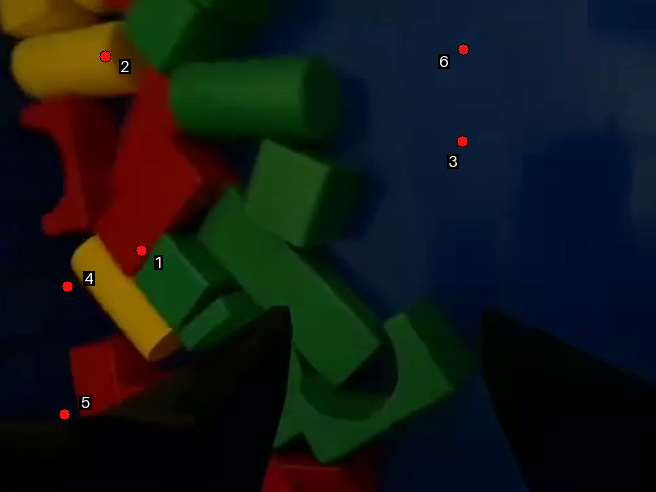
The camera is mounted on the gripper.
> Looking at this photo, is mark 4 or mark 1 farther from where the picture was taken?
That's mark 4.
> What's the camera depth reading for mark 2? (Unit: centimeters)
19.3 centimetres.
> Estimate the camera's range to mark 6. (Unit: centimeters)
I'd estimate 15.0 centimetres.
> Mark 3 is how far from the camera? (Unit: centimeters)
Approximately 15.3 centimetres.
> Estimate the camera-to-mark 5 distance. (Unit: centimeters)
Close to 21.5 centimetres.
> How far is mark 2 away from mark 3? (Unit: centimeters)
They're about 15.4 centimetres apart.
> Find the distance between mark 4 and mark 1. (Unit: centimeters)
The distance is about 5.9 centimetres.
